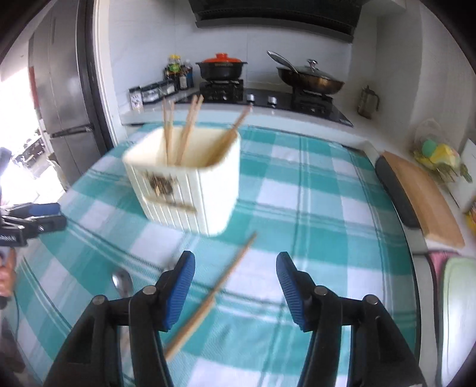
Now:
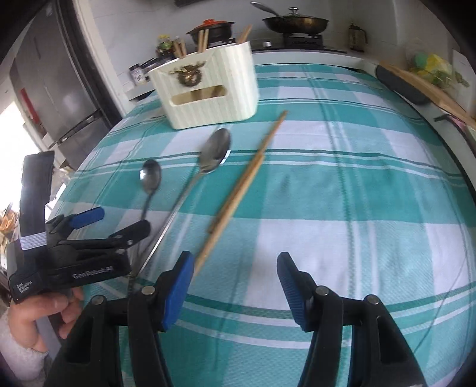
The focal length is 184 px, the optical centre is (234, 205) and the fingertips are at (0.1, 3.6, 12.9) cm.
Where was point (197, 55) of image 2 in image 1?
[171, 167]
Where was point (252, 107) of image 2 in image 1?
[223, 221]
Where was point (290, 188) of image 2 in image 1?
[228, 338]
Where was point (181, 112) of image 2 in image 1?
[152, 207]
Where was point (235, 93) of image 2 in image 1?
[205, 214]
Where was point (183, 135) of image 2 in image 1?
[152, 232]
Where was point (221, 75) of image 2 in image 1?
[193, 197]
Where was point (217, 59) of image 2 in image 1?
[190, 182]
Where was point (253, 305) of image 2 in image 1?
out of view
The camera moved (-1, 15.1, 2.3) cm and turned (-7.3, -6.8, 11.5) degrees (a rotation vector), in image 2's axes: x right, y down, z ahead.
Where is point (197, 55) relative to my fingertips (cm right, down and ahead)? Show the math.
In image 1: (171, 167)
Lens distortion: too large to triangulate
Depth by eye ≈ 18.5 cm
Right of the camera ≈ -5.1 cm
Down from the camera ≈ -20.8 cm
From the fingertips = (right, down, depth) - fingertips = (-5.1, -20.8, 18.5) - (0.1, 3.6, 12.9) = (-5.2, -24.4, 5.6) cm
Between the fingers? no
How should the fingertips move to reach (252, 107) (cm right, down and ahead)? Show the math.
In image 1: (223, 221)
Lens distortion: too large to triangulate
Depth by eye ≈ 26.4 cm
Right of the camera ≈ 2.8 cm
Down from the camera ≈ -15.7 cm
From the fingertips = (right, down, depth) - fingertips = (2.8, -15.7, 26.4) - (0.1, 3.6, 12.9) = (2.7, -19.3, 13.5) cm
Between the fingers? no
